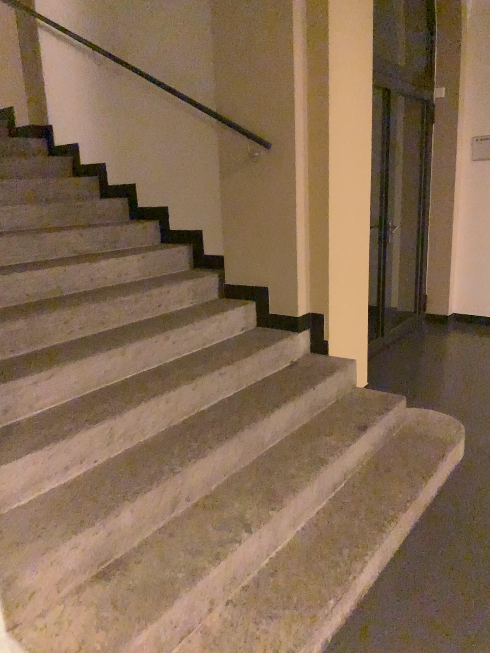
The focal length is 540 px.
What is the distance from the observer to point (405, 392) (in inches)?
146

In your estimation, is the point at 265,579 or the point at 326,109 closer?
the point at 265,579

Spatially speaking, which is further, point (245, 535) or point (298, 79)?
point (298, 79)

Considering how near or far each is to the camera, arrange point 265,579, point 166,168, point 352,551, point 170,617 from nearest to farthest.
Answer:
point 170,617
point 265,579
point 352,551
point 166,168

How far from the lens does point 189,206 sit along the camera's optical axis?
11.9 ft

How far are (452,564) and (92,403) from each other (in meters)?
1.55

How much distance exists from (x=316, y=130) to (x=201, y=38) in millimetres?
991

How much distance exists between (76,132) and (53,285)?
6.10 feet

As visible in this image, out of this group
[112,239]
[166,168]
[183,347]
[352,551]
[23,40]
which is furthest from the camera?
[23,40]

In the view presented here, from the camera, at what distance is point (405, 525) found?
2162 millimetres

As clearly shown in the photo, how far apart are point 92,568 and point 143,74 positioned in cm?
308

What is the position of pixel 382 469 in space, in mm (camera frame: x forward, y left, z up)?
(2520, -645, -696)

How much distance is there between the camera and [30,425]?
2025 mm

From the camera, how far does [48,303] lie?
2742mm

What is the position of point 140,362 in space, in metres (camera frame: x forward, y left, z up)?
(2.56, 0.49, -0.20)

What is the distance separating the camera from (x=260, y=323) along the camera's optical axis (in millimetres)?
3260

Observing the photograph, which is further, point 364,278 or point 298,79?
point 364,278

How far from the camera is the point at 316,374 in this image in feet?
9.63

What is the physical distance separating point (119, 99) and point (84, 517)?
300 centimetres

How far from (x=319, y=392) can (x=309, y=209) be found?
1.03 metres

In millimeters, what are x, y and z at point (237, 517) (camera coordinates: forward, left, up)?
(1952, 24, -714)

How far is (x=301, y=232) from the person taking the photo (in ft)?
9.88

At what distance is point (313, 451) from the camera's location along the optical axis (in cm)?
241
